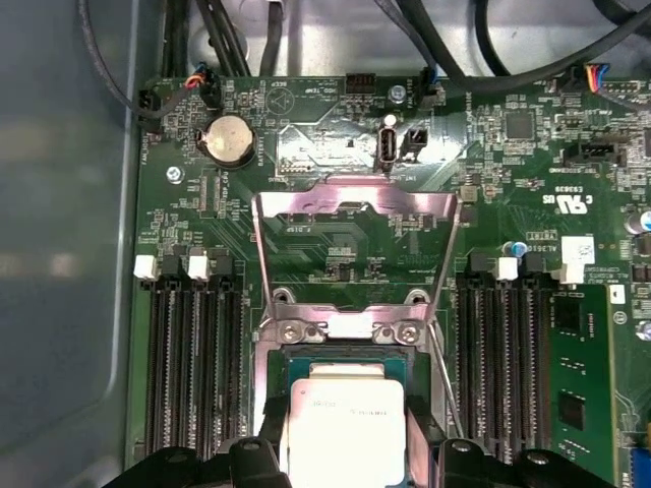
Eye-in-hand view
> distance from the cpu at (341, 416) to point (512, 218)? Tell me briefly.
Roughly 105 millimetres.
> distance from camera to the cpu at (341, 416)? Tell me briefly.
Roughly 149 millimetres from the viewpoint.
> At what distance from the camera does point (617, 124) appear? Answer in a sentence.
Point (617, 124) sits about 170 millimetres away.
> Where along the depth axis is point (476, 186), counting from the camera? Tell me briefly.
168 millimetres or so.
